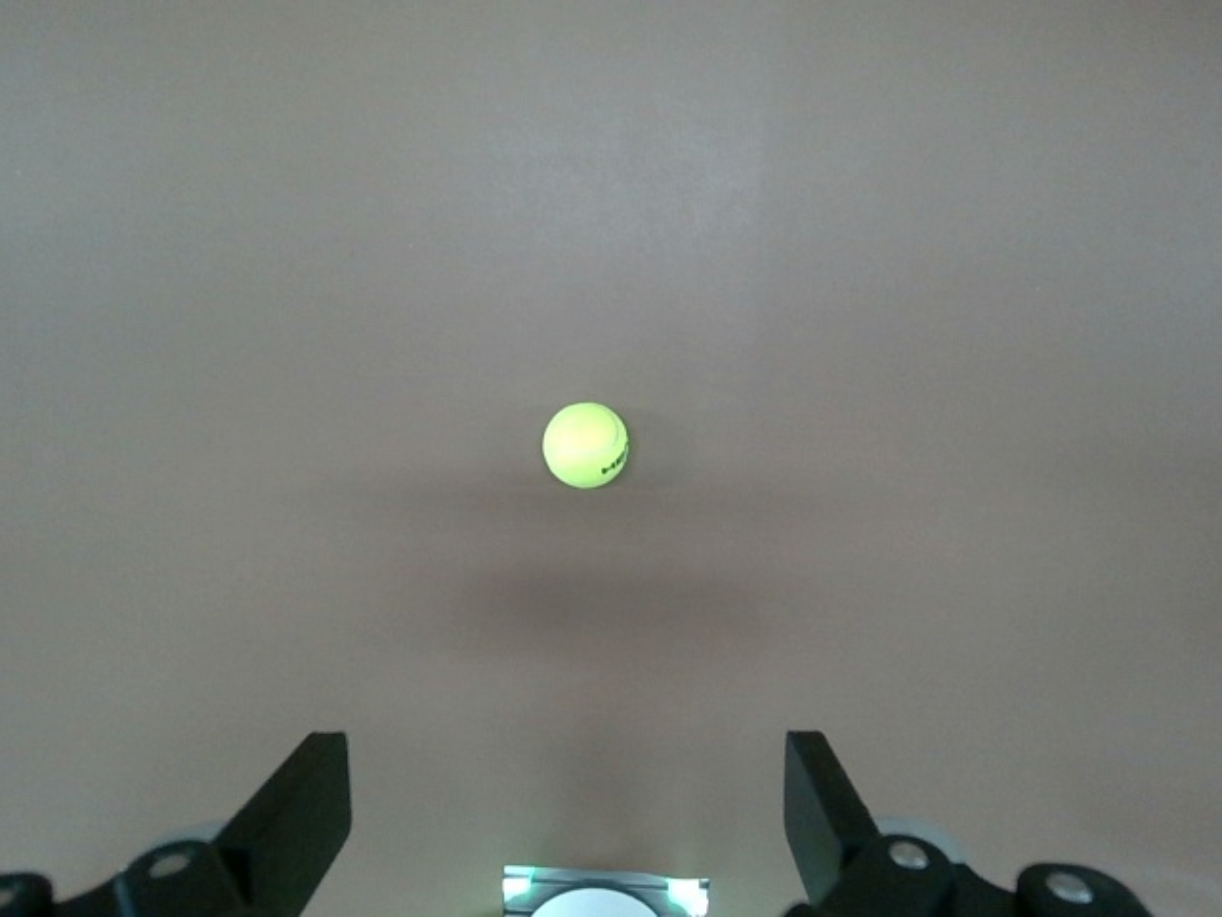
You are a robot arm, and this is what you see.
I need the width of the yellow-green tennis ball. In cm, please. 6.3 centimetres
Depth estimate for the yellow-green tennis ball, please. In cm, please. 54.8 centimetres
